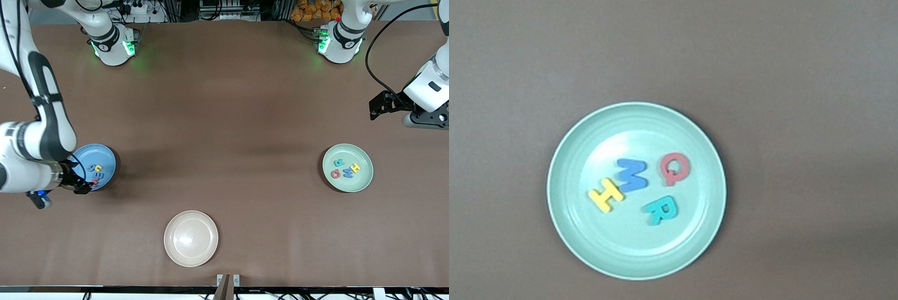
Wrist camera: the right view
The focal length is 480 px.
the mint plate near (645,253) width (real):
20.2 cm.
